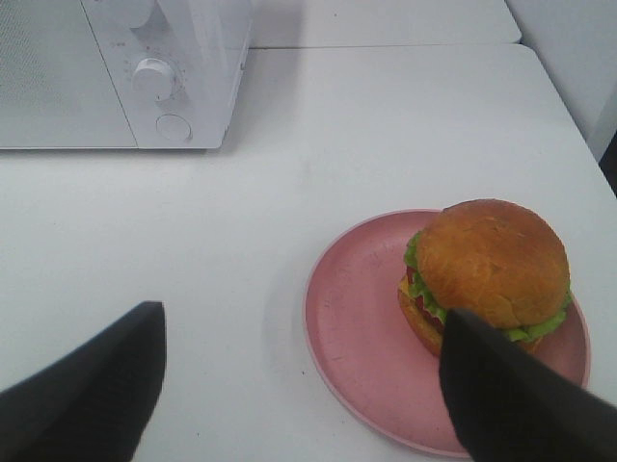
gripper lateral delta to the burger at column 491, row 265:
11.3 cm right
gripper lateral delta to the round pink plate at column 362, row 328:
4.3 cm right
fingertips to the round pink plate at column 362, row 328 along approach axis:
23.4 cm
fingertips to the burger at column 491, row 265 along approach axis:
17.4 cm
